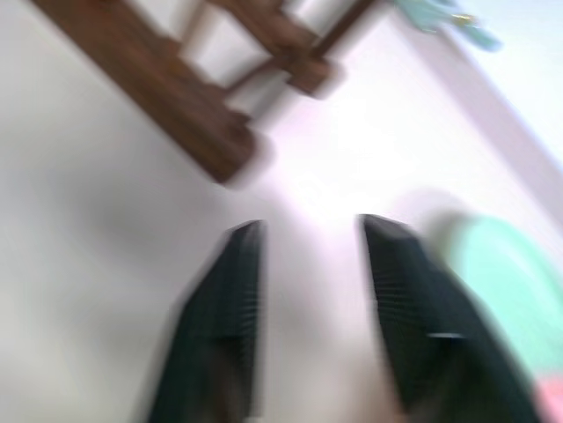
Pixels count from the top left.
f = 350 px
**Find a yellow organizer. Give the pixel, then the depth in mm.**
yellow organizer not visible

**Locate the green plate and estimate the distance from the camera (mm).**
(510,272), 293 mm

